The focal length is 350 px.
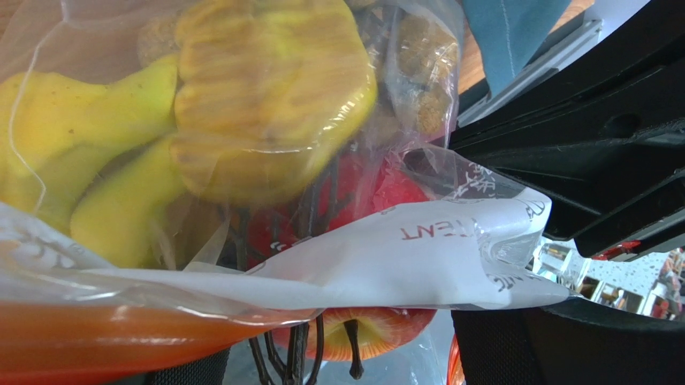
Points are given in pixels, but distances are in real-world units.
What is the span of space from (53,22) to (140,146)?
2.21 inches

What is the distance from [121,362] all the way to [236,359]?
7.55 inches

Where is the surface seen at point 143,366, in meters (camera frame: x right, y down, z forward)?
(-0.043, 0.036, 0.072)

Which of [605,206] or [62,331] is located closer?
[62,331]

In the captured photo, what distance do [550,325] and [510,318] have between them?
17 millimetres

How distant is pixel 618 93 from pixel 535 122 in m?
0.025

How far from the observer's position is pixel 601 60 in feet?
0.397

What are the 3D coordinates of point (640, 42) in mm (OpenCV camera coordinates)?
(97, -51, 113)

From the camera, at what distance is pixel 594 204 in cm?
13.9

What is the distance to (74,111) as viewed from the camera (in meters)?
0.111

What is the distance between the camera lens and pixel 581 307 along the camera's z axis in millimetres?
75

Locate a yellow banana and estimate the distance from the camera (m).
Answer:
[97, 160], 0.113 m

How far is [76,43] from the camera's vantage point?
0.122 meters

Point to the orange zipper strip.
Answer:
[120, 337]

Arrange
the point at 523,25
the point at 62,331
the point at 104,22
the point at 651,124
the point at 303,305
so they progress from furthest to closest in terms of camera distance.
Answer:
the point at 523,25 > the point at 104,22 > the point at 651,124 > the point at 303,305 > the point at 62,331

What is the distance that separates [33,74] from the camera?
115 millimetres

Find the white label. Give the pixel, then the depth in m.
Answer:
[419, 256], 0.077 m

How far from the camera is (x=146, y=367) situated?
0.073 m

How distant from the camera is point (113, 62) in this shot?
121 mm

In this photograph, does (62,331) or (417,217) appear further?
(417,217)
